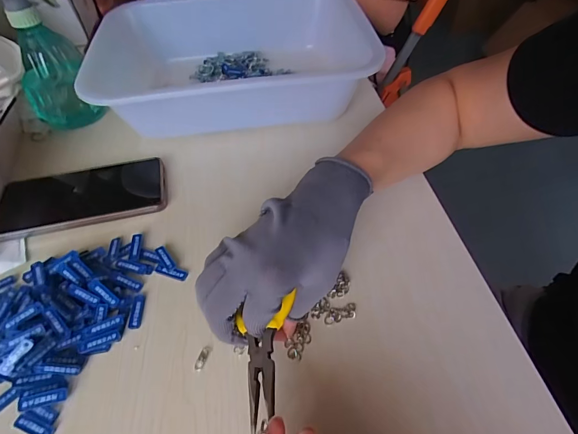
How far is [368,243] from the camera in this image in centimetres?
33.0

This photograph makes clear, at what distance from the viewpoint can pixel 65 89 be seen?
443 mm

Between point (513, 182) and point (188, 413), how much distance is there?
534 millimetres

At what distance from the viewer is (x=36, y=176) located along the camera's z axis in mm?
391

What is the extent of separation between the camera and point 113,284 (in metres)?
0.302

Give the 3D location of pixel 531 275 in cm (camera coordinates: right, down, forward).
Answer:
(38.4, 9.3, 56.8)

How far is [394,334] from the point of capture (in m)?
0.283

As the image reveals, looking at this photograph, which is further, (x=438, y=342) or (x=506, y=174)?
(x=506, y=174)

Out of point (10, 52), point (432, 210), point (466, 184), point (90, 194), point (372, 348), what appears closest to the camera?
point (372, 348)

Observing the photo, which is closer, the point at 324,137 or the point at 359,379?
the point at 359,379

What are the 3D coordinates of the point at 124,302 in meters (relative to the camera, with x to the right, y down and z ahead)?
(-0.138, 0.071, 0.299)

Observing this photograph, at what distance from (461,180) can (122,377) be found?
1.693 feet

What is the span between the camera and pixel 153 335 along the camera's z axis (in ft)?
0.925

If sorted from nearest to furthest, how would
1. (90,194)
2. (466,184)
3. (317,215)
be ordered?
(317,215) → (90,194) → (466,184)

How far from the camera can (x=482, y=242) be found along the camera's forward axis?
585mm

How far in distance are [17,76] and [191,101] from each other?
7.90 inches

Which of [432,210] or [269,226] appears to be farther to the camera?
[432,210]

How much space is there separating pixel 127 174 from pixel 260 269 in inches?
11.45

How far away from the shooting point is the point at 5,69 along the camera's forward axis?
0.375 m

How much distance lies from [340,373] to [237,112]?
0.934 feet

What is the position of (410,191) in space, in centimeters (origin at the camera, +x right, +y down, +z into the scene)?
(12.2, -2.5, 36.0)

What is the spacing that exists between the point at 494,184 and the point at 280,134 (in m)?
0.345

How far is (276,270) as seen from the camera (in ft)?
0.747
